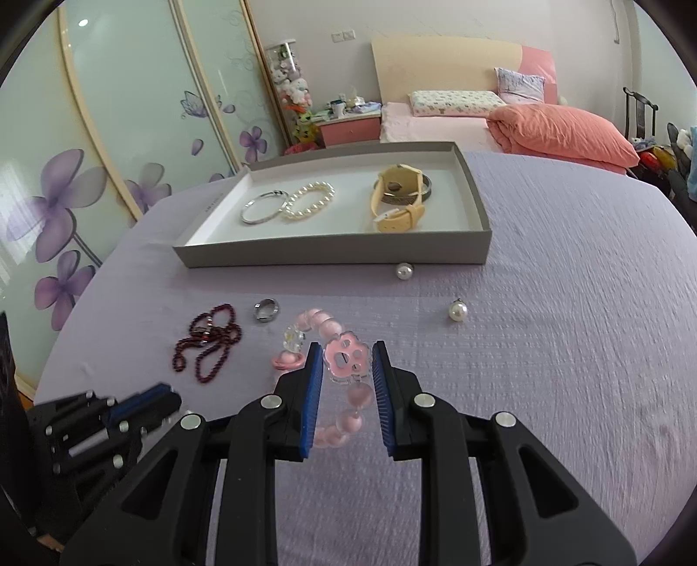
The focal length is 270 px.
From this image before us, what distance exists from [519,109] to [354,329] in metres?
1.242

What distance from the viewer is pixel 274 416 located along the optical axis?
0.071m

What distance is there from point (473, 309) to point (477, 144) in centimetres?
122.1

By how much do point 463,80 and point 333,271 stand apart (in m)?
2.112

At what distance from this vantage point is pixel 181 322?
0.229 m

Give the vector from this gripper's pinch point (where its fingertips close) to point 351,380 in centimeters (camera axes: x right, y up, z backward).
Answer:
(0.1, -1.6, -0.9)

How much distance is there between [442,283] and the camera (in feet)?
0.655

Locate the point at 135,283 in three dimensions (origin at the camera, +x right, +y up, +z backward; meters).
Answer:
(-0.312, 0.000, -0.304)

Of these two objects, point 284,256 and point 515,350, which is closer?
point 515,350

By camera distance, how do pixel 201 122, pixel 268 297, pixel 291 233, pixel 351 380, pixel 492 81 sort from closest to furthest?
pixel 351 380 → pixel 268 297 → pixel 291 233 → pixel 201 122 → pixel 492 81

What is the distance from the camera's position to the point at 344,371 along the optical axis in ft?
0.445

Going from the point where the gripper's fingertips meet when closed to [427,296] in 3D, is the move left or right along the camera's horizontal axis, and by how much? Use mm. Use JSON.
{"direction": "right", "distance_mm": 58}

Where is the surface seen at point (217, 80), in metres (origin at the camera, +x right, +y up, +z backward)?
(-0.809, 1.257, -1.163)

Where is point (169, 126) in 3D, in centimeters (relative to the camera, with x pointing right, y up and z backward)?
(-88.8, 78.1, -94.7)

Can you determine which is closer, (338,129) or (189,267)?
(189,267)

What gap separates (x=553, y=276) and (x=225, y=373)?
0.278 meters

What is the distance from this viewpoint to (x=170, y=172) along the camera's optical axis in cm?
101.8

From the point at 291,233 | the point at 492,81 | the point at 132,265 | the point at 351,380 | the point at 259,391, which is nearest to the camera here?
the point at 351,380

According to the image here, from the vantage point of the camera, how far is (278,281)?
0.780 feet

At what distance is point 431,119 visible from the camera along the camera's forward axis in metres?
1.338

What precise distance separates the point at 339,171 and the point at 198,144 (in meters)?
1.299

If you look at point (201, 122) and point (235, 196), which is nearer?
point (235, 196)

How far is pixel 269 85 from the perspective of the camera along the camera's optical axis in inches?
66.92

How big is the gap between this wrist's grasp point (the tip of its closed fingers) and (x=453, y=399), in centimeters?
7.1

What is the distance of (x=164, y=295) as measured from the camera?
265 mm

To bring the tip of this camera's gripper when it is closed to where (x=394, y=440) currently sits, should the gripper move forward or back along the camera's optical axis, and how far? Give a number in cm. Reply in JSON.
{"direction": "back", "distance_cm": 6.4}

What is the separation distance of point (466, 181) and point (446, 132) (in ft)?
3.995
